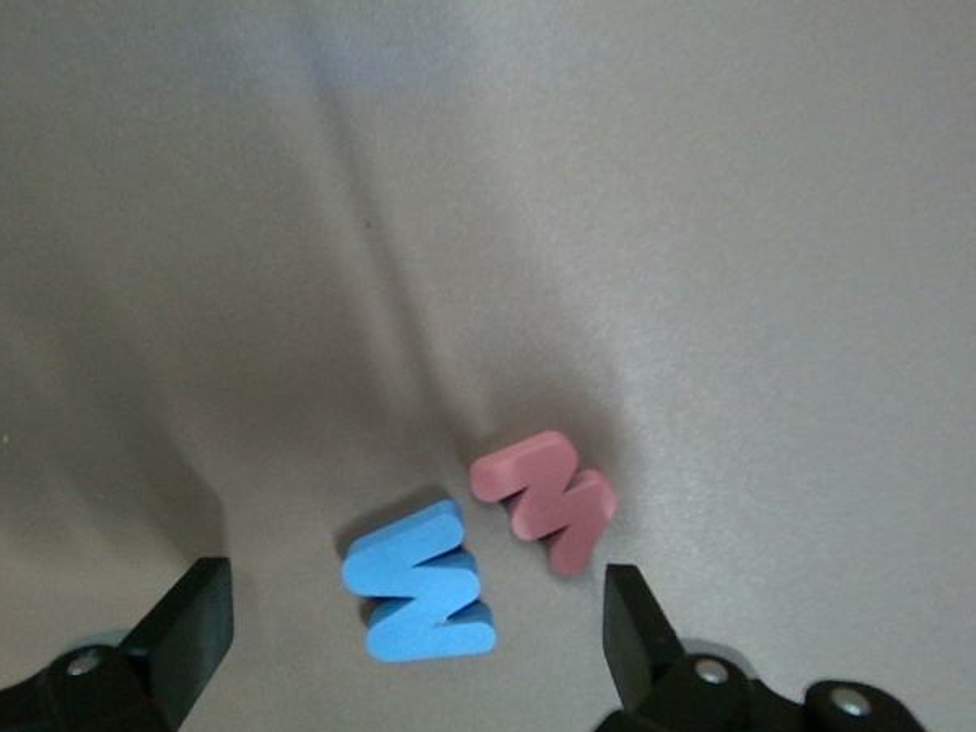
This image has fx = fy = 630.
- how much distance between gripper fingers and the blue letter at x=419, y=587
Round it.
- Distance is 2 cm.
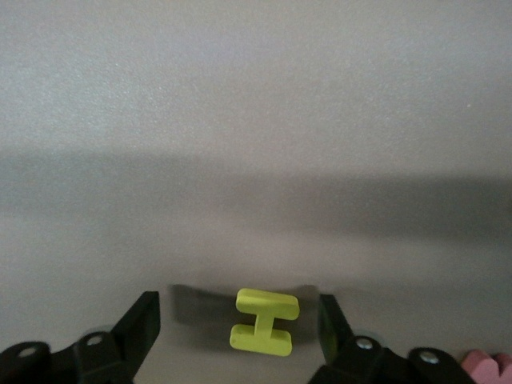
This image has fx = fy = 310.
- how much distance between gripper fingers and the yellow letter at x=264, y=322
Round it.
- Distance is 2 cm.
